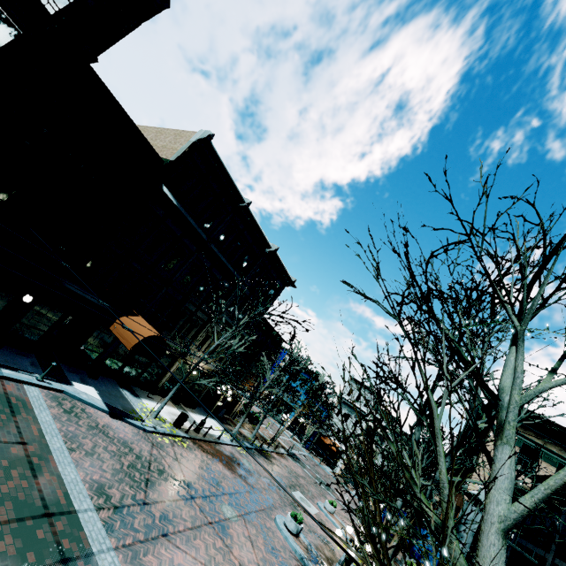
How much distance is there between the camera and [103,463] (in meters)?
10.4

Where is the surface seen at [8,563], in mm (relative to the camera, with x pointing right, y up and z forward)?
(-5610, -5736, 5781)

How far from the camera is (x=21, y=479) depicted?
7.64 m

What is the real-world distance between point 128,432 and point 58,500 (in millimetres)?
5967

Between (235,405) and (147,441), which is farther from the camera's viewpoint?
(235,405)

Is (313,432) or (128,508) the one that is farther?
(313,432)

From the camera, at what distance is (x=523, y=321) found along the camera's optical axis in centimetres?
312

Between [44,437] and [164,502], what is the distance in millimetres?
4903

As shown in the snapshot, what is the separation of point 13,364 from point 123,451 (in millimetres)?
5879

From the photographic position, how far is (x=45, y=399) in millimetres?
11531

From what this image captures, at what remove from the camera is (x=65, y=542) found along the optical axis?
6922 mm

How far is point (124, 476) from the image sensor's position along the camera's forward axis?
1056 cm

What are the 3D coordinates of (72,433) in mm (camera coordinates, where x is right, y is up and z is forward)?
(-7990, -5736, 10766)

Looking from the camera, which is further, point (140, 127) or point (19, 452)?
point (140, 127)

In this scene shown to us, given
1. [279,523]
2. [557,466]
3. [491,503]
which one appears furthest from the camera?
[557,466]

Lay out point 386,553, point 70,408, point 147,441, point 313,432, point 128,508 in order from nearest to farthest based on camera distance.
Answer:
point 386,553 → point 128,508 → point 70,408 → point 147,441 → point 313,432

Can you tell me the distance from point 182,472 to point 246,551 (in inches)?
171

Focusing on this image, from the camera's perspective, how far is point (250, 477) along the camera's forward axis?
19031mm

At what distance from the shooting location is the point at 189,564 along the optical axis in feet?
29.2

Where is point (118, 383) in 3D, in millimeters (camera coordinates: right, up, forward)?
(-10299, -6301, 17766)

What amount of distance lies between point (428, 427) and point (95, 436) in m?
13.5

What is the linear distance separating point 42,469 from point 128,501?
291 centimetres

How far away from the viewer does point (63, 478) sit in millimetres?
8578
